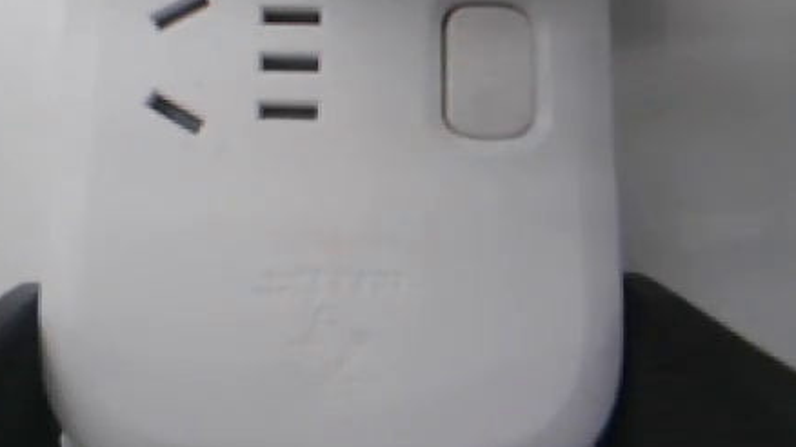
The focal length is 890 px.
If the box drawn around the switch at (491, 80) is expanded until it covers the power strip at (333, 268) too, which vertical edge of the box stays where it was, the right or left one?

right

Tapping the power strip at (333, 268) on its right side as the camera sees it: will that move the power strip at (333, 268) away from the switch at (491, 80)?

yes

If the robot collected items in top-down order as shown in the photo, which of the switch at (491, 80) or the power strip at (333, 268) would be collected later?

the power strip

